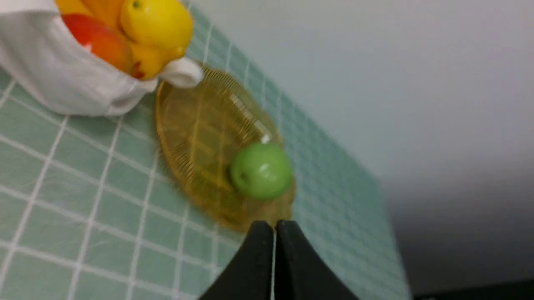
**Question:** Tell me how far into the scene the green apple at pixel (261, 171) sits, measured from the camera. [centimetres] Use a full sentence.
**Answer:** The green apple at pixel (261, 171) has a depth from the camera of 39.5 centimetres.

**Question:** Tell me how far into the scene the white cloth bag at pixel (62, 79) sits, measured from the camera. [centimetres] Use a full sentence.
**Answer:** The white cloth bag at pixel (62, 79) has a depth from the camera of 27.2 centimetres.

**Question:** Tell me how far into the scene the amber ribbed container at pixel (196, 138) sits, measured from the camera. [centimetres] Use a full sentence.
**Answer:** The amber ribbed container at pixel (196, 138) has a depth from the camera of 40.7 centimetres.

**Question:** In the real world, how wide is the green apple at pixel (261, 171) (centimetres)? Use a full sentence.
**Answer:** To fit around the green apple at pixel (261, 171), the fingers should spread 6.7 centimetres.

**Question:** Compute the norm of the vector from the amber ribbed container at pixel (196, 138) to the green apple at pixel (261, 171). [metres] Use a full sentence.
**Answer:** The amber ribbed container at pixel (196, 138) and the green apple at pixel (261, 171) are 0.080 metres apart.

